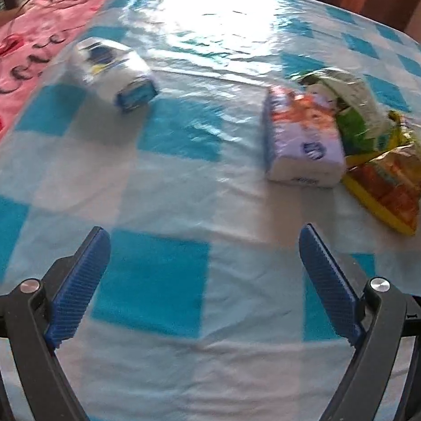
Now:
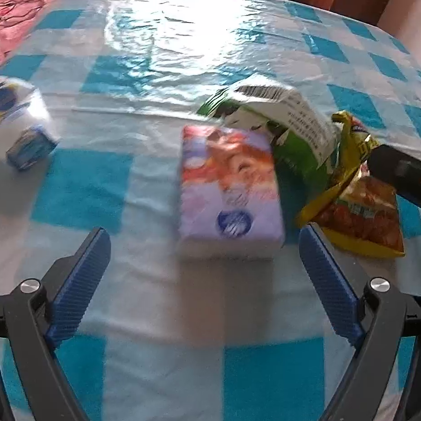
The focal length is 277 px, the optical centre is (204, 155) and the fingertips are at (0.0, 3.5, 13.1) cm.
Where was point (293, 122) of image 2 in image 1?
[354, 100]
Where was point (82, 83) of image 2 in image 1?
[168, 52]
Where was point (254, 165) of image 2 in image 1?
[322, 116]
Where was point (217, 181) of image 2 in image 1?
[298, 122]
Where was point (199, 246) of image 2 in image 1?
[286, 168]
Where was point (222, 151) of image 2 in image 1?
[299, 104]
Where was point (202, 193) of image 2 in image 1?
[288, 129]
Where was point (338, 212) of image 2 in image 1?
[366, 169]
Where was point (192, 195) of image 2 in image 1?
[281, 130]
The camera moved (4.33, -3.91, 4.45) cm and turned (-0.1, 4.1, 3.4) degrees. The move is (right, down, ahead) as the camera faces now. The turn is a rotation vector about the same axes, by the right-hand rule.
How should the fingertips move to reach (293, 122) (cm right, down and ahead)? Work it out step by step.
Match in image 1: (354, 100)
Lens distortion: too large to triangulate
Depth by eye ≈ 16.6 cm
Right of the camera ≈ 5.6 cm
Down from the camera ≈ -2.1 cm
From the fingertips = (right, down, depth) − fingertips = (5.6, -2.1, 16.6) − (0.0, 3.5, 13.1) = (5.6, -5.6, 3.5) cm
Between the fingers? no
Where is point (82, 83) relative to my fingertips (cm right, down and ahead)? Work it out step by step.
Match in image 1: (168, 52)
Lens distortion: too large to triangulate
Depth by eye ≈ 21.1 cm
Right of the camera ≈ -10.2 cm
Down from the camera ≈ -6.0 cm
From the fingertips = (right, down, depth) − fingertips = (-10.2, -6.0, 21.1) − (0.0, 3.5, 13.1) = (-10.2, -9.5, 8.0) cm
Between the fingers? no
